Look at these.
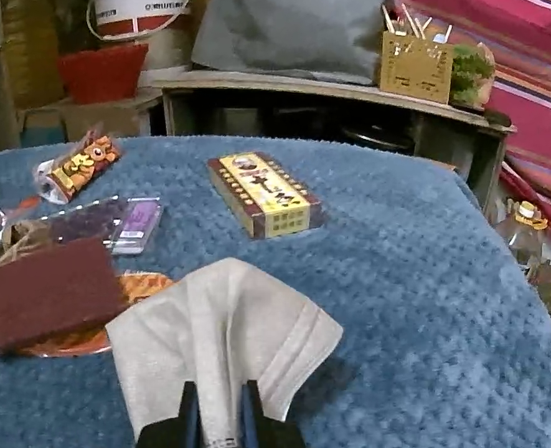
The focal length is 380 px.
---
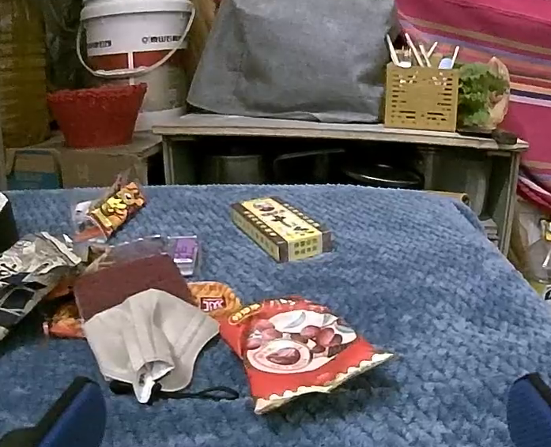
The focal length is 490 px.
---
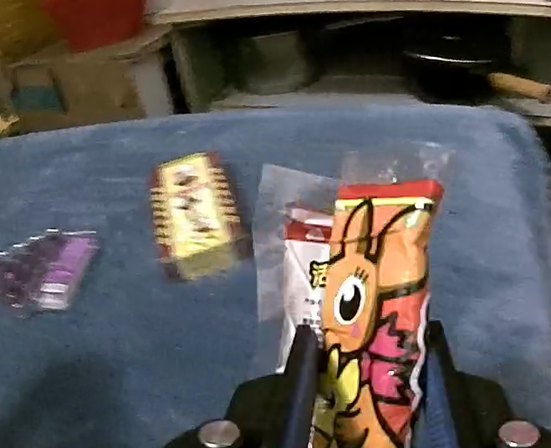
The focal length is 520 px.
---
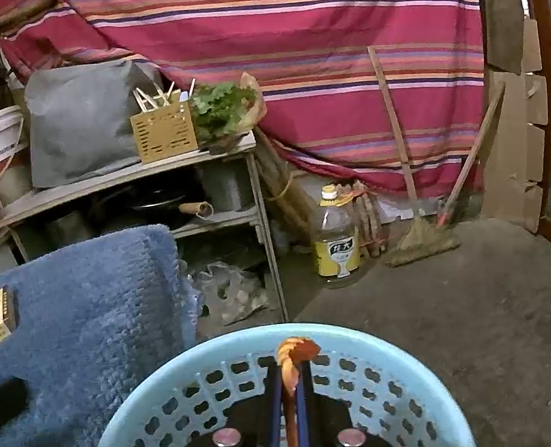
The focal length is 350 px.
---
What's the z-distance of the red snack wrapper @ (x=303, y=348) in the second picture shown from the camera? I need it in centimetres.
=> The camera is 28.8 centimeters from the red snack wrapper @ (x=303, y=348) in the second picture shown.
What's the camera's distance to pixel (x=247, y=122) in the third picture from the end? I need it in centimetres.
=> I'd say 103.1 centimeters.
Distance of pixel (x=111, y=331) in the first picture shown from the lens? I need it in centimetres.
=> Roughly 13.9 centimeters from the viewpoint.
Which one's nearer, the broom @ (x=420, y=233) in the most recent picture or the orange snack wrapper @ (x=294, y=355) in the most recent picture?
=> The orange snack wrapper is the nearer one.
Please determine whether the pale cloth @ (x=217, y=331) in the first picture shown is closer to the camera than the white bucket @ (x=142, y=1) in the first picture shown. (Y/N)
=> Y
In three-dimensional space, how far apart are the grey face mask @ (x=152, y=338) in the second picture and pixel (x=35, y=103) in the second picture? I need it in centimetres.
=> Best guess: 102.7 centimeters.
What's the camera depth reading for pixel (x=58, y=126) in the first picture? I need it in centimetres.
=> 73.9 centimeters or so.
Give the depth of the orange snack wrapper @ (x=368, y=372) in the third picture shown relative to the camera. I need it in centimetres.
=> 10.4 centimeters or so.
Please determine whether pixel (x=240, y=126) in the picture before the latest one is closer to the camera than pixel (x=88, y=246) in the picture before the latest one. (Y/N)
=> N
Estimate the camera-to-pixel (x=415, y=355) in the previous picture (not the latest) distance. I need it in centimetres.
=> It's about 9.9 centimeters away.
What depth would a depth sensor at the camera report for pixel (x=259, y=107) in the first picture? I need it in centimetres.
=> About 90.4 centimeters from the camera.
